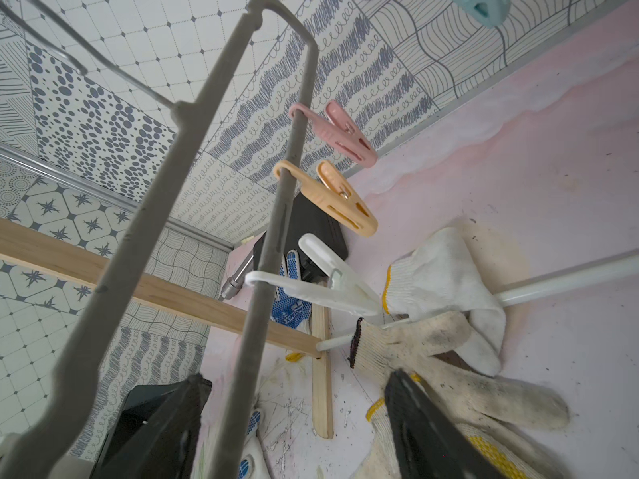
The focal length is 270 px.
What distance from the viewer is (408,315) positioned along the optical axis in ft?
1.116

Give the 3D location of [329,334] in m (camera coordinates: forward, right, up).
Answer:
(0.459, 0.014, -0.148)

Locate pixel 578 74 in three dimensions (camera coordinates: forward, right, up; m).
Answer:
(0.332, 0.290, 0.174)

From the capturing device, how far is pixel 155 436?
63 millimetres

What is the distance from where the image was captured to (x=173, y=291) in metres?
0.288

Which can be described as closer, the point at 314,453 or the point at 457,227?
the point at 457,227

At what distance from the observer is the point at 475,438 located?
25.9 cm

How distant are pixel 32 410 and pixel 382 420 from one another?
79.7cm

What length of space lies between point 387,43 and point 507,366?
0.409m

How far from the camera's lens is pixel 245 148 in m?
0.587

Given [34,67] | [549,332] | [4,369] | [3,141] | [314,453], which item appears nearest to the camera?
[549,332]

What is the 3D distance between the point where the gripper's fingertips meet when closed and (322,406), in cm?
35.7

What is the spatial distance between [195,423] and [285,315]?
0.461 meters

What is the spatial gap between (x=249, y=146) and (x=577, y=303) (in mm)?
559

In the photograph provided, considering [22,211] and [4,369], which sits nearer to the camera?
[4,369]

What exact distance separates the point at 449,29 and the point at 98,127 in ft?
2.330

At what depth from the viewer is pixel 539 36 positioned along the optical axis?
38.9 centimetres

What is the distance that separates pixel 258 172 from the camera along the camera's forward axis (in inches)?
25.65

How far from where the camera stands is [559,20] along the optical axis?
37.6 cm

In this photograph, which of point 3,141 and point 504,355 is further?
point 3,141

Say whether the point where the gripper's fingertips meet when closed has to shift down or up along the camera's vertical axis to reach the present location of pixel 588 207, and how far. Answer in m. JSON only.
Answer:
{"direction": "up", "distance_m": 0.077}

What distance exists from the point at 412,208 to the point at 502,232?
0.129 m

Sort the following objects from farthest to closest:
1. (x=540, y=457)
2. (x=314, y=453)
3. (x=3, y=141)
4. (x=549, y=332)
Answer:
(x=3, y=141)
(x=314, y=453)
(x=549, y=332)
(x=540, y=457)

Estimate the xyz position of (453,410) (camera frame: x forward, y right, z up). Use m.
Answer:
(0.280, 0.128, -0.155)

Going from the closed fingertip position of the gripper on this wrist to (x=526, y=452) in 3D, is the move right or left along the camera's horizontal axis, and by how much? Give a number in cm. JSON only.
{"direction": "right", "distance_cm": 18.0}

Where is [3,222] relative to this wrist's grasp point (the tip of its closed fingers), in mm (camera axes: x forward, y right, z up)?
(83, -231, 61)

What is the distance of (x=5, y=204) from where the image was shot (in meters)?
0.609
